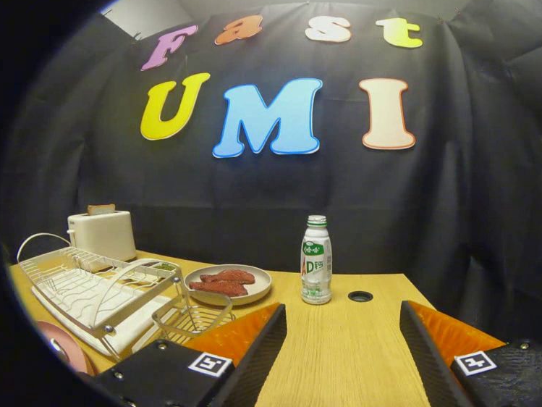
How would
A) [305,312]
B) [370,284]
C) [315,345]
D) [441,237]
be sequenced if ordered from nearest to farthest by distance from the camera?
1. [315,345]
2. [305,312]
3. [370,284]
4. [441,237]

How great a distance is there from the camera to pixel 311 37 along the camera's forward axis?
70.5 cm

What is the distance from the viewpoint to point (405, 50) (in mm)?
620

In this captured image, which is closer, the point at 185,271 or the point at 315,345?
the point at 315,345

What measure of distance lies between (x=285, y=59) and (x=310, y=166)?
19.01 inches

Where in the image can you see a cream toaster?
[103,233]

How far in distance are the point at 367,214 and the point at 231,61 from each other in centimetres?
82.9

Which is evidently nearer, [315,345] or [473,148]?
[315,345]

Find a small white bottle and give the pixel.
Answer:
(316,260)

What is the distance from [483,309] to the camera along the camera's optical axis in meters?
0.425

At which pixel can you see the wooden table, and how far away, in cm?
(339, 371), 20.8 cm

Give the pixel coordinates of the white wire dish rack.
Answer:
(92, 291)

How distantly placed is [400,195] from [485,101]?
1.592ft

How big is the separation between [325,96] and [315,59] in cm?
20.3

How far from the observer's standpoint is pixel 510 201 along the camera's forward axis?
0.390 metres

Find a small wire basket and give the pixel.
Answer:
[192, 320]

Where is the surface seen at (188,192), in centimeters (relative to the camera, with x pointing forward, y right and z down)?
(76.4, -28.1, -4.4)

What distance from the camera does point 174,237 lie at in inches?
30.51

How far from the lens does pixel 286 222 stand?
68.7 centimetres

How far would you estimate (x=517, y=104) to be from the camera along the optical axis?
13.19 inches

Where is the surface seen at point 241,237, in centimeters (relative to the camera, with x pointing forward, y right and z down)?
(71.8, -9.4, 11.7)

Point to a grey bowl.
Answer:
(259, 287)

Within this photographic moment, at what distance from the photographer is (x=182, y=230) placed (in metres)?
0.767
